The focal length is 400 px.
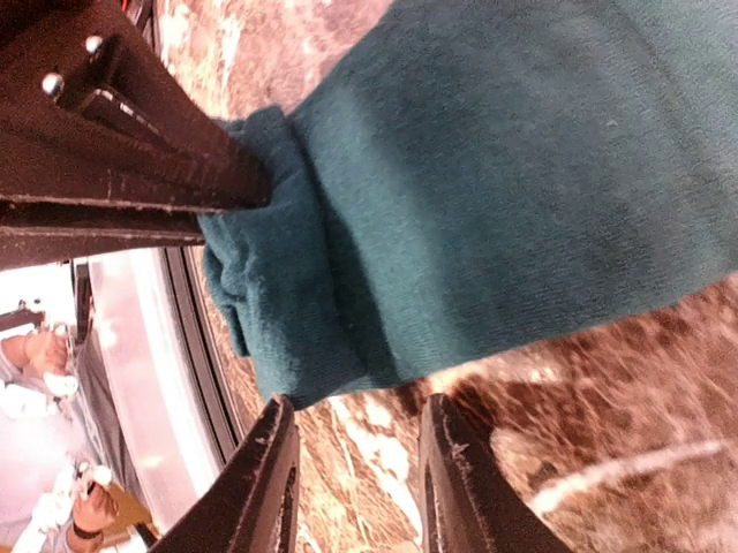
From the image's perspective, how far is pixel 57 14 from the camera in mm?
60

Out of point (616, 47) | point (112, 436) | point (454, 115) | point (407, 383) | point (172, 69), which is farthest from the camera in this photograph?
point (112, 436)

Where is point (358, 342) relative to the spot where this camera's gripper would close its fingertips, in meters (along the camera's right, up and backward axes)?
(-0.001, 0.013, -0.021)

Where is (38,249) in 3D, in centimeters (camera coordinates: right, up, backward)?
(-7.8, 0.7, -7.5)

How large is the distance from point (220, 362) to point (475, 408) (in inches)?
5.35

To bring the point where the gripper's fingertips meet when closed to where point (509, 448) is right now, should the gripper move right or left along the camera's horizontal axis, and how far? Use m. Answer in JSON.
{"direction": "right", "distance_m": 0.032}

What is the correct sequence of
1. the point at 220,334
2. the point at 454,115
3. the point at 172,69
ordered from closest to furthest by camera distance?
the point at 454,115 → the point at 220,334 → the point at 172,69

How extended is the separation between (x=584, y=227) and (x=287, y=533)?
0.262ft

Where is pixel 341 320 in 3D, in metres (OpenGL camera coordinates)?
(-0.004, -0.011, -0.101)

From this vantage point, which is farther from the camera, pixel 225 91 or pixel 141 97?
pixel 225 91

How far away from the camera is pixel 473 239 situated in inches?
2.98

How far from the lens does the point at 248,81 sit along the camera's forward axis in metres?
0.138

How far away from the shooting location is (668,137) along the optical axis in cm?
4.9

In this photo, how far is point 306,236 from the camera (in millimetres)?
100

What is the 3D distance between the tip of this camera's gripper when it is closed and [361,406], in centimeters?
3.2

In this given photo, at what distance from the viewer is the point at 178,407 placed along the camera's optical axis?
0.241 meters

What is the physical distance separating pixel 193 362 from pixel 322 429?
4.90 inches

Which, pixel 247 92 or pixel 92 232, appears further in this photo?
pixel 247 92

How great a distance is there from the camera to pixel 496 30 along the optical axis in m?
0.066

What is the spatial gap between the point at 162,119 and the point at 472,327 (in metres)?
0.092

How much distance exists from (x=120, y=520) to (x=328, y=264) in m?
1.007

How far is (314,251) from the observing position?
0.101 m

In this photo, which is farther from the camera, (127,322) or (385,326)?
(127,322)

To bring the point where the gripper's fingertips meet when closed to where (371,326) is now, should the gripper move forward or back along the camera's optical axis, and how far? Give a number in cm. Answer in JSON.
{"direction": "forward", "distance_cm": 1.7}

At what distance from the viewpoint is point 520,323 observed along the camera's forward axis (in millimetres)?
72

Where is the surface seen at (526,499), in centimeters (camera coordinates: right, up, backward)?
(3.8, -5.1, -7.5)

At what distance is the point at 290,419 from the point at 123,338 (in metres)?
0.374
